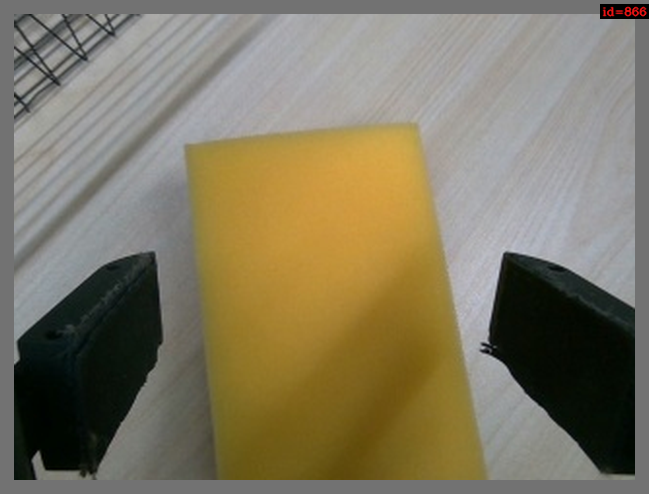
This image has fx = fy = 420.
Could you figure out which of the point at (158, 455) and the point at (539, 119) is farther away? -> The point at (539, 119)
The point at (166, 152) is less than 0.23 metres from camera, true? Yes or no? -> Yes
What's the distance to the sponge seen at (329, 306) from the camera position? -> 0.114 metres
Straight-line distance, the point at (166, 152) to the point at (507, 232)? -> 0.131 metres
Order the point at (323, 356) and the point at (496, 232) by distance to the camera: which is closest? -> The point at (323, 356)
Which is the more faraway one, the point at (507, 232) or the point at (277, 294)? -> The point at (507, 232)
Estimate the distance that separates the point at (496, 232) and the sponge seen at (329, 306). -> 0.085 metres
